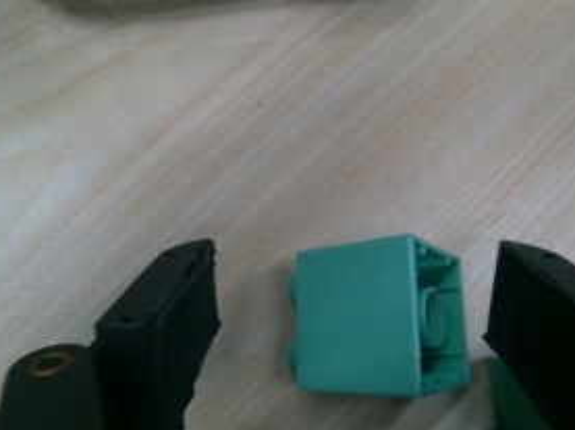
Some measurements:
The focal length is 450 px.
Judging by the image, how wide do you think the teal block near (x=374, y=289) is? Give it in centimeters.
3.6
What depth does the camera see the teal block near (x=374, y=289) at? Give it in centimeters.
8.2
